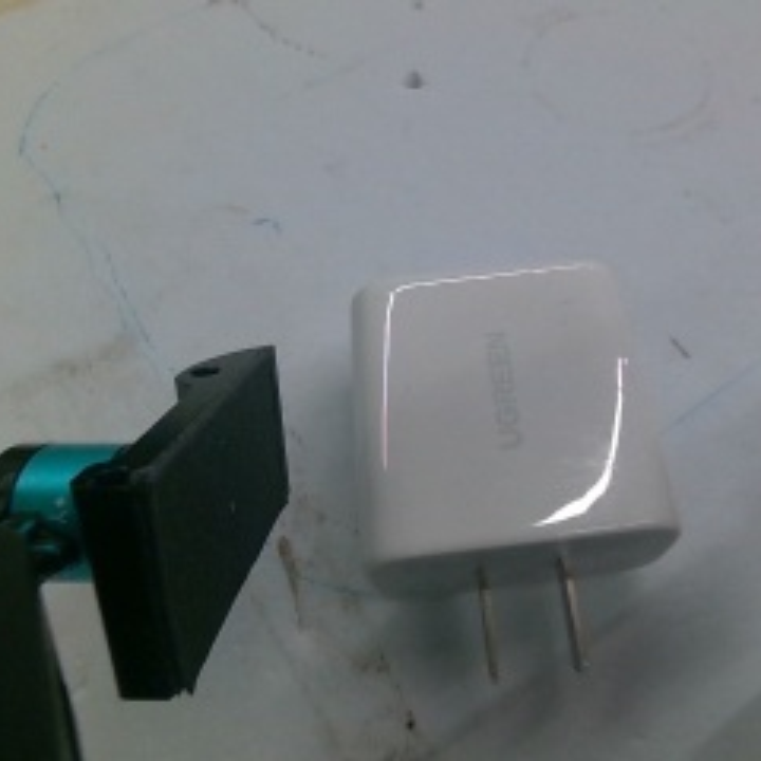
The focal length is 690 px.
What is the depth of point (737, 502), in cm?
12.7
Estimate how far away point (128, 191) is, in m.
0.164
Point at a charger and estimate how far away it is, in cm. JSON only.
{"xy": [508, 451], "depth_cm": 10.3}
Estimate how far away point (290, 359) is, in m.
0.142
